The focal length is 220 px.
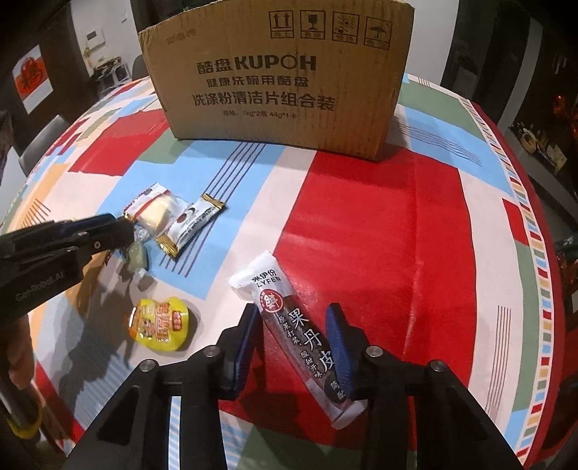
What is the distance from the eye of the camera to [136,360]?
0.111 meters

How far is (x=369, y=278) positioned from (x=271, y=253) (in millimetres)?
65

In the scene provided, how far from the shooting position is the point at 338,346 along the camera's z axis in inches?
3.51

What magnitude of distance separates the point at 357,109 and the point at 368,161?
0.057 metres

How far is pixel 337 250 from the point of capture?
0.148 meters

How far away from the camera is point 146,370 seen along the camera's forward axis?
2.38 inches

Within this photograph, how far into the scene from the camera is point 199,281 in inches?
5.49

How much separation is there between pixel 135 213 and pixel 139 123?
26.1 centimetres

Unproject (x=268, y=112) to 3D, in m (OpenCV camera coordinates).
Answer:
(-0.021, -0.120, 0.168)

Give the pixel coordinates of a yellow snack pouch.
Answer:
[161, 323]

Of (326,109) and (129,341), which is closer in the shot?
(129,341)

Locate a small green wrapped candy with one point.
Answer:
(137, 258)

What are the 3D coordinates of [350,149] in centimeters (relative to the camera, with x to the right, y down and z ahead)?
(5.3, -9.0, 18.3)

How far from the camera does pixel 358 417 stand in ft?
0.313

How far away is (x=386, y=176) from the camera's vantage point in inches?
7.11

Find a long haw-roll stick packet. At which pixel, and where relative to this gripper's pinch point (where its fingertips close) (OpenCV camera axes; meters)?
(299, 332), offset (0.002, 0.007, -0.019)

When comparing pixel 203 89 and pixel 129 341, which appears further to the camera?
pixel 203 89

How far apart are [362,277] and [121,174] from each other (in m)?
0.289

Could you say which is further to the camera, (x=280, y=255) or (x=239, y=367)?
(x=280, y=255)

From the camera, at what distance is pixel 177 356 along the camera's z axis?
0.115 metres
